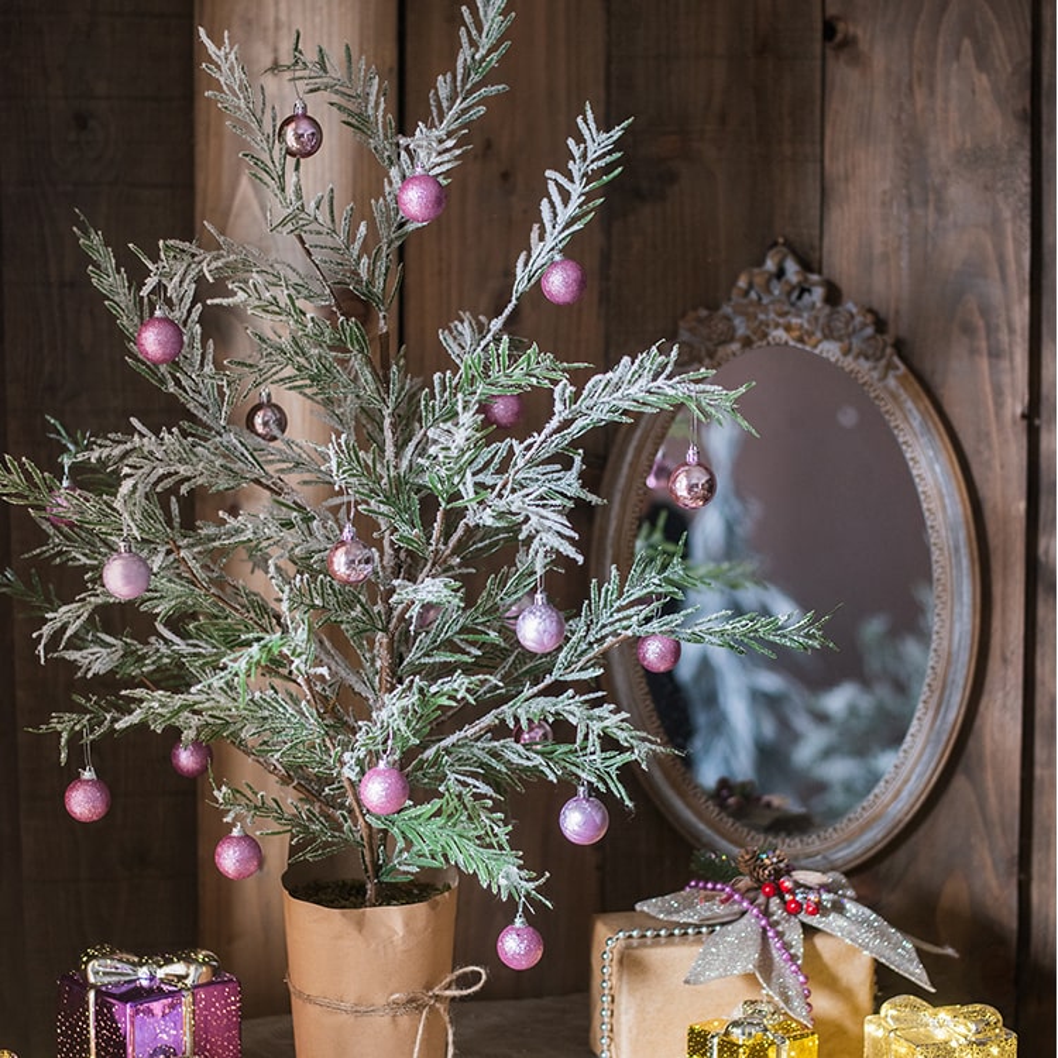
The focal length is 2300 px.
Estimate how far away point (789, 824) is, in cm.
164.7
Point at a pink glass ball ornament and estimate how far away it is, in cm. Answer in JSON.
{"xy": [540, 627], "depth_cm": 124.8}
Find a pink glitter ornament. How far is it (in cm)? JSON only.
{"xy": [691, 481], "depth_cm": 130.3}
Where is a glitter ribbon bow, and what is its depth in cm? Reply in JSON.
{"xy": [777, 924], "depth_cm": 144.2}
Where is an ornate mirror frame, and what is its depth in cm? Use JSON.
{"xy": [947, 531], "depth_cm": 164.4}
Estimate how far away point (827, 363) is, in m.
1.633
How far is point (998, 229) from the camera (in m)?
1.647
